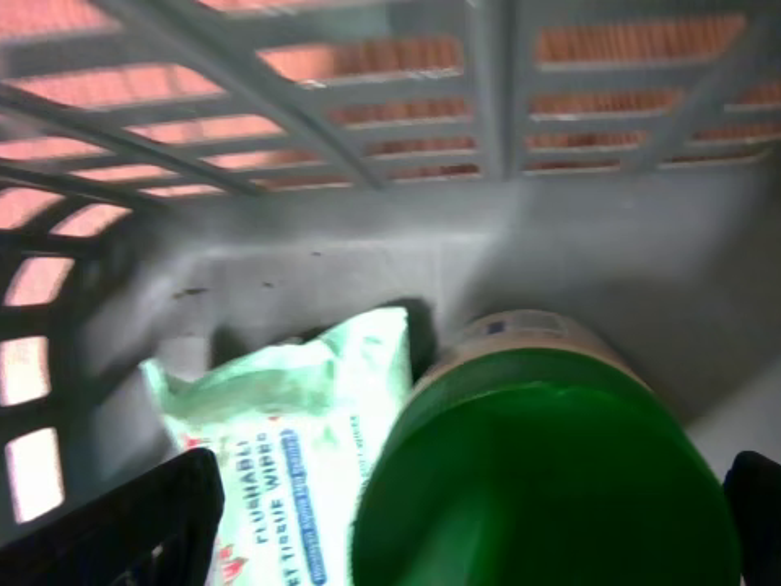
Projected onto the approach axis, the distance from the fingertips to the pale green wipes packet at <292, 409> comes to 45 mm.
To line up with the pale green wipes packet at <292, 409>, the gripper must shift left.
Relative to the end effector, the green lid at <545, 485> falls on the right.
